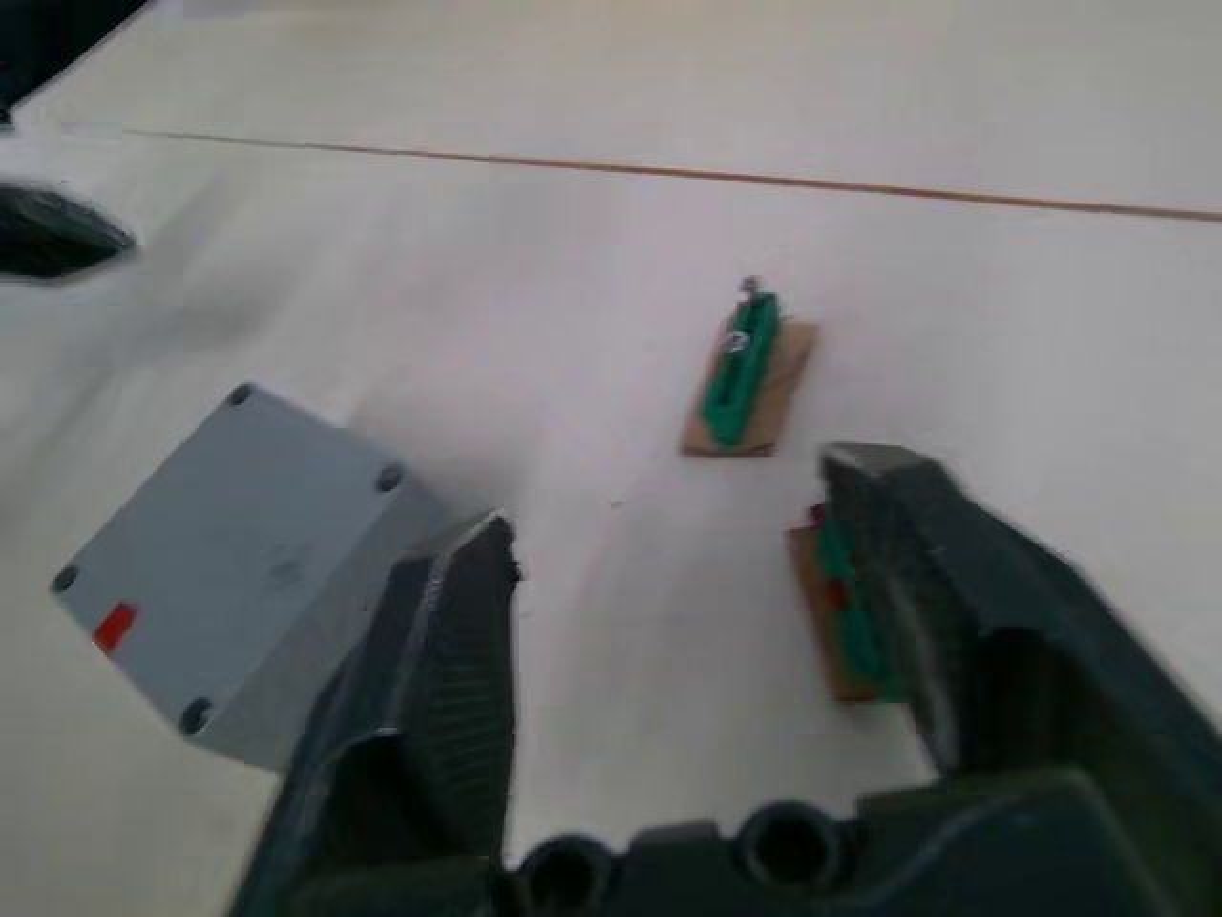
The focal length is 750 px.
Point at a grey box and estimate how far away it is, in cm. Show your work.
Location: (249, 558)
Edge pixels: (151, 700), (333, 427)
Span in the image = √((333 − 151)² + (700 − 427)²) = 328 px
True span ≈ 6.6 cm
Distance = focal length × true span / span in the image = 750 × 6.6 / 328 = 15.1 cm
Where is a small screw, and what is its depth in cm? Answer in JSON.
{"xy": [392, 476], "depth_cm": 16.1}
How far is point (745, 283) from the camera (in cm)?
21.1
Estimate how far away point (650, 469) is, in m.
0.196
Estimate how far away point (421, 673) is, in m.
0.069
